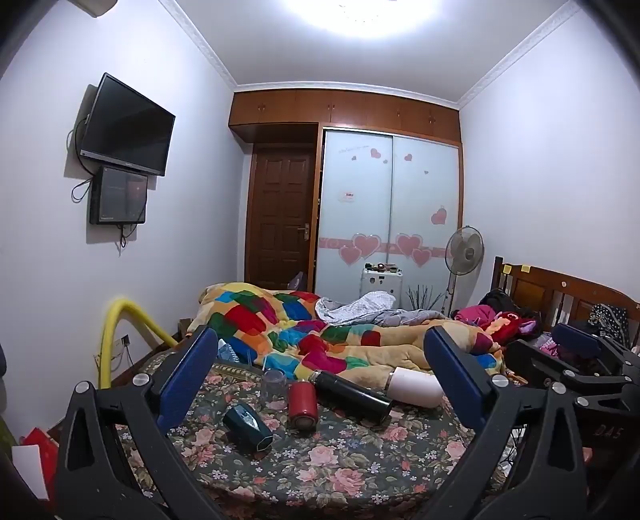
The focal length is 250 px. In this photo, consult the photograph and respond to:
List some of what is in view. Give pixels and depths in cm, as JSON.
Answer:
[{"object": "floral bedsheet", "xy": [340, 460], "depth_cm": 34.6}]

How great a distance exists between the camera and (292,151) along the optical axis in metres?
2.967

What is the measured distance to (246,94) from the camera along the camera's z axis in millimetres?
2274

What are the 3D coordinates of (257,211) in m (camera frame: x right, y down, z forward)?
(-0.808, -0.600, 3.074)

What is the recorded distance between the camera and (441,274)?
237.8 centimetres

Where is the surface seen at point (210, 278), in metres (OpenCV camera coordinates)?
(-1.140, 0.215, 2.365)

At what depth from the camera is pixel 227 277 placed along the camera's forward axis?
2827mm

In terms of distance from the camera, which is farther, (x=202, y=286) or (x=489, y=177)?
(x=202, y=286)

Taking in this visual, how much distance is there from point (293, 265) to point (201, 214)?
1.374 metres

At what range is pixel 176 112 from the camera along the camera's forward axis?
4.511ft

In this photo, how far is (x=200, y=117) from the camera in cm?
173.2

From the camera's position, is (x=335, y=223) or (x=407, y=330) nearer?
(x=407, y=330)

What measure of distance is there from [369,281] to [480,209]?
128.7cm

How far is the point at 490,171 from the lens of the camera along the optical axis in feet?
5.628

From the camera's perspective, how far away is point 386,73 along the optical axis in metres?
1.861

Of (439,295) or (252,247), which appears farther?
(252,247)

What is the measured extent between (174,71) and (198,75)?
38.2 cm

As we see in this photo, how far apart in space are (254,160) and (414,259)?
2337 millimetres
